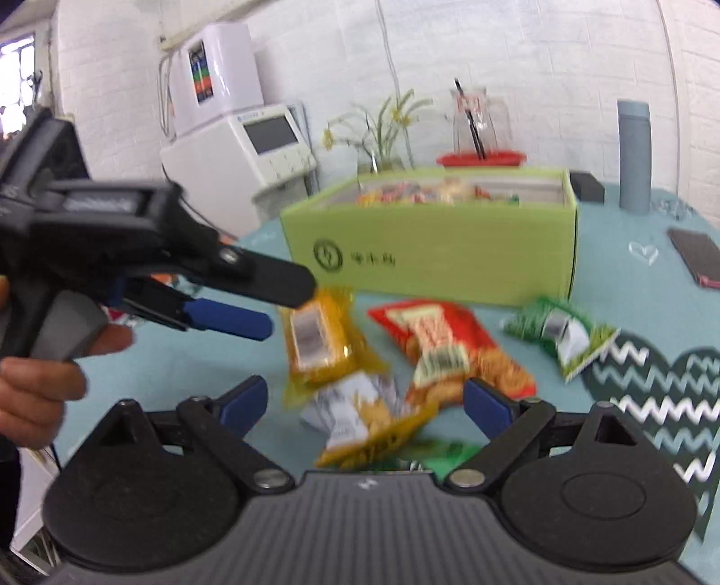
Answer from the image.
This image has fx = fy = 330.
Give the pixel coordinates of a red pack.
Answer:
column 450, row 346
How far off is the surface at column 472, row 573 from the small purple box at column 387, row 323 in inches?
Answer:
no small purple box in this image
From this vantage point, how far off is the plant vase in inches?
Answer:
26.8 in
Where in the image do you see the green box, and how far from the camera (in inches)?
Answer:
column 431, row 243, 10.6 in
